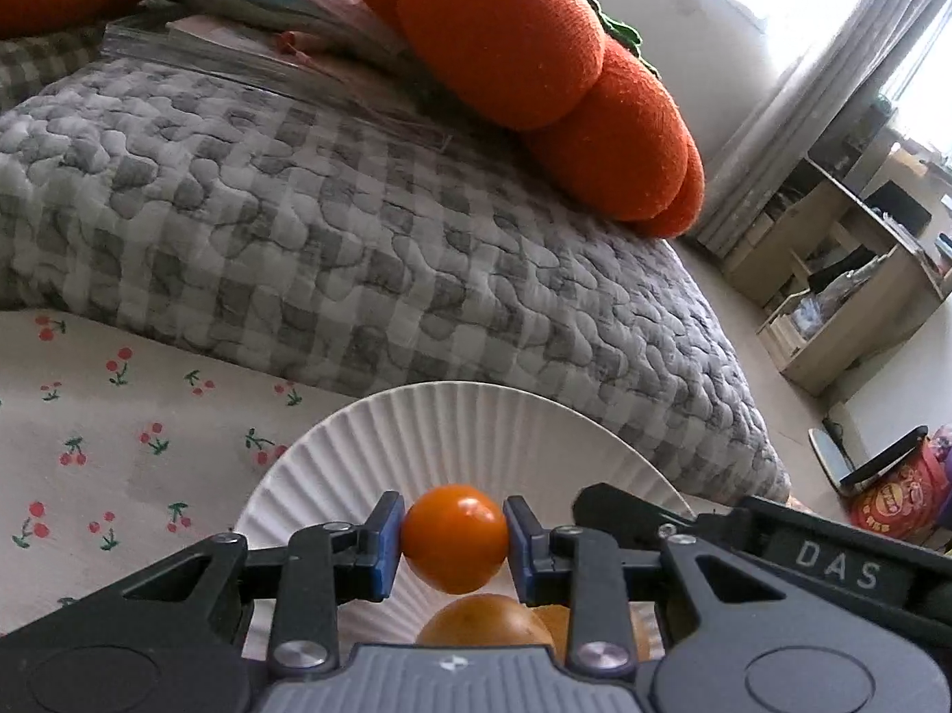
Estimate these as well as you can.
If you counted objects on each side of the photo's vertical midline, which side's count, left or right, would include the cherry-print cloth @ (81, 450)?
Left
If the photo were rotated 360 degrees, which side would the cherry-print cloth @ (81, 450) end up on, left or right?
Left
